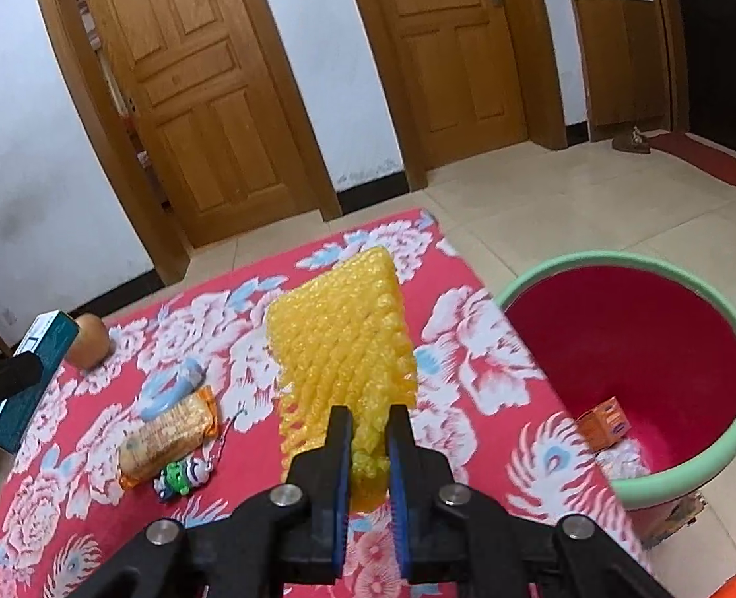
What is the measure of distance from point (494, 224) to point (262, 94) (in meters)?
1.232

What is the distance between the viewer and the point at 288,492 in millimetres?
74

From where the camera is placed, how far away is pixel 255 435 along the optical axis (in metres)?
0.275

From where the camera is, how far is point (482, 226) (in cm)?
153.3

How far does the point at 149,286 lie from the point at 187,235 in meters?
0.398

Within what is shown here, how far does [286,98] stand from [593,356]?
65.26 inches

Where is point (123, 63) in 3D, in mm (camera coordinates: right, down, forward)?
(-1250, -1231, 1551)

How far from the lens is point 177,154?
1884 mm

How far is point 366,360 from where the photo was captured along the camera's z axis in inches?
4.88

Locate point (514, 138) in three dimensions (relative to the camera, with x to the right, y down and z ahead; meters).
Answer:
(0.872, -0.964, 2.177)

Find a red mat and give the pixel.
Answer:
(707, 157)

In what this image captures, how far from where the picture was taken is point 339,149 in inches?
70.36

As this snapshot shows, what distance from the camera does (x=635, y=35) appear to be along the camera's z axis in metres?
1.608

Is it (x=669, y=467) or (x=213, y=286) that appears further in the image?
(x=213, y=286)

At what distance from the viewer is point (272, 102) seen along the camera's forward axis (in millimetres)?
1751

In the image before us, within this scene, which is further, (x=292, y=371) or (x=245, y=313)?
(x=245, y=313)

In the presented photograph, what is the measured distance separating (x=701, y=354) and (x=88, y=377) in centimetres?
67.1

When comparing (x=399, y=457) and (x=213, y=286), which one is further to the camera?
(x=213, y=286)
